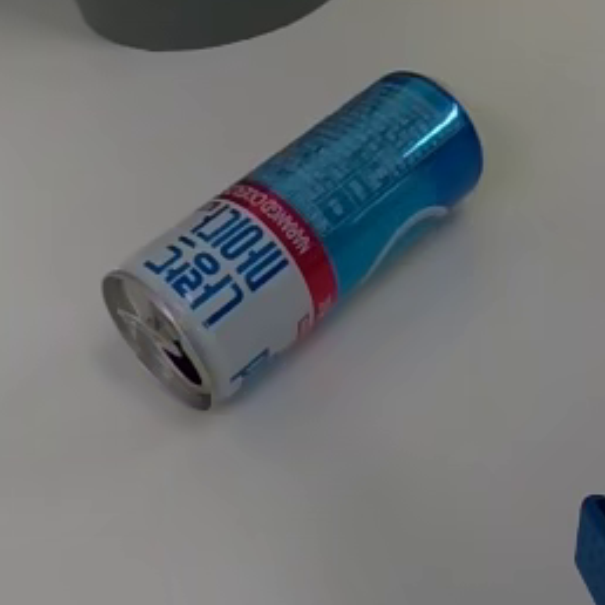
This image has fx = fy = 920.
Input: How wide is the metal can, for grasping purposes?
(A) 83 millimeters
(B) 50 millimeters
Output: B
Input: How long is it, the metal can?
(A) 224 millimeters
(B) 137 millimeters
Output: B
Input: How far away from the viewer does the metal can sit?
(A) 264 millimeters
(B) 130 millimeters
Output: A
